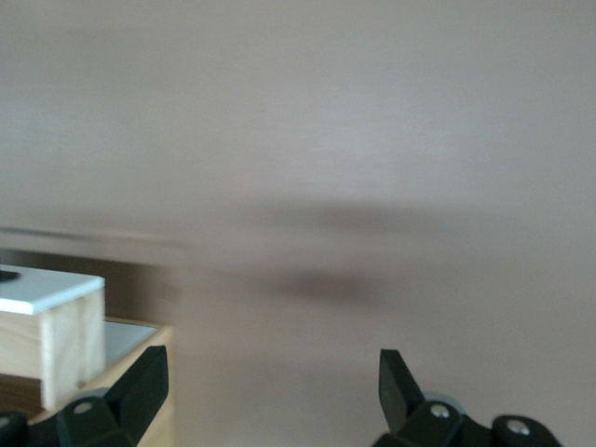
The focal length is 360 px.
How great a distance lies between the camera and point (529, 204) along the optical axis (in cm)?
38.3

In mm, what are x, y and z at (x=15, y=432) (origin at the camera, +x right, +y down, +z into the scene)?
(-77, 56, 97)

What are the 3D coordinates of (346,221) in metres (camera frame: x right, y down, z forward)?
(0.054, -0.004, 0.418)

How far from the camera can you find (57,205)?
47.9 cm

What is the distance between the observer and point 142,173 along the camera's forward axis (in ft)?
1.484

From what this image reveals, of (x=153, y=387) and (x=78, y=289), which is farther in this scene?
(x=78, y=289)

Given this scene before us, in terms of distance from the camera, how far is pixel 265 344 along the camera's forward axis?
18.04 inches

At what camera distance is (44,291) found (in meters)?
0.308

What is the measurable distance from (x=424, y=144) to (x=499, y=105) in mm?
85

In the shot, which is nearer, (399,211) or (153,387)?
(153,387)

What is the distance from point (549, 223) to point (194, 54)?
0.441 m

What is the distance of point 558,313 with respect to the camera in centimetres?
39.5

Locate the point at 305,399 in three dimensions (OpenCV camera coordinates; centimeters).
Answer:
(0.7, 22.4, 46.0)

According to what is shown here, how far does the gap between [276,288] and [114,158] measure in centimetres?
26.4

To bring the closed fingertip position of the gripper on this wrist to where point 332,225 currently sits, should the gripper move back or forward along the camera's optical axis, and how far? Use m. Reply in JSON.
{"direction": "forward", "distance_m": 0.258}

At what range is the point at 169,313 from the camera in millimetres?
475

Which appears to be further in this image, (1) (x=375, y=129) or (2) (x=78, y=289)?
(1) (x=375, y=129)

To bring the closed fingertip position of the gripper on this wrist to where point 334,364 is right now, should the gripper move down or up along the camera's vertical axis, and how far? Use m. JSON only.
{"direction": "down", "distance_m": 0.114}

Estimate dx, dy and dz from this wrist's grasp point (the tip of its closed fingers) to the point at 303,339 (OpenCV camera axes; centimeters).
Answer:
(1.4, 8.3, 28.5)

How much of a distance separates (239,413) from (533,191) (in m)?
0.449

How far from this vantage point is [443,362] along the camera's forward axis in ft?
1.391

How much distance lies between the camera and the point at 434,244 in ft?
1.332

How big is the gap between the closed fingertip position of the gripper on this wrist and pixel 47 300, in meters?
0.235

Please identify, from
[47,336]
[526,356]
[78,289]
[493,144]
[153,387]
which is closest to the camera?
[153,387]

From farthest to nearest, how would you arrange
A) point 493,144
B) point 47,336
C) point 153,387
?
point 493,144, point 47,336, point 153,387

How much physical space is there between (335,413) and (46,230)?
1.500 feet

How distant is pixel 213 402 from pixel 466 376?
1.065ft
